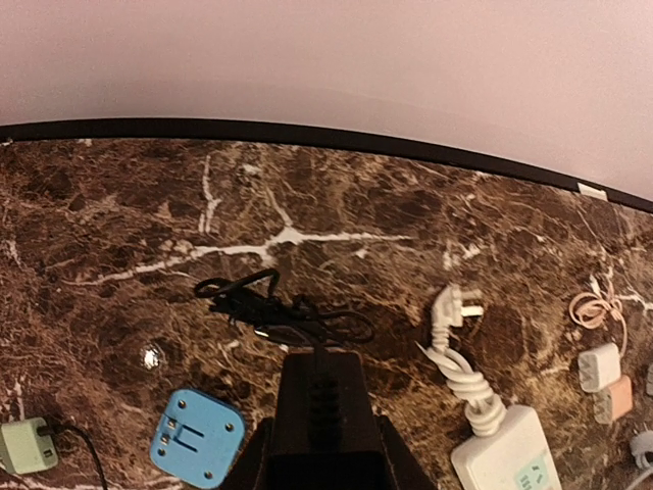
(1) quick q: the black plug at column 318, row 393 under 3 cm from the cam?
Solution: No
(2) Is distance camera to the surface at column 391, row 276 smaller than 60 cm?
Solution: Yes
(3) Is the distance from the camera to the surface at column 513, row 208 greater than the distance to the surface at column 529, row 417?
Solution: Yes
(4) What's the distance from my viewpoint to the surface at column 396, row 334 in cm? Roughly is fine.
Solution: 26 cm
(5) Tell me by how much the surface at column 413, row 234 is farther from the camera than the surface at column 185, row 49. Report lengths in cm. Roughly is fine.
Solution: 7 cm
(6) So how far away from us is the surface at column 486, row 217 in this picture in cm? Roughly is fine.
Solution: 31 cm
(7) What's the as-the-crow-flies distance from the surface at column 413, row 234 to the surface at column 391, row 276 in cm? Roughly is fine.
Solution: 4 cm
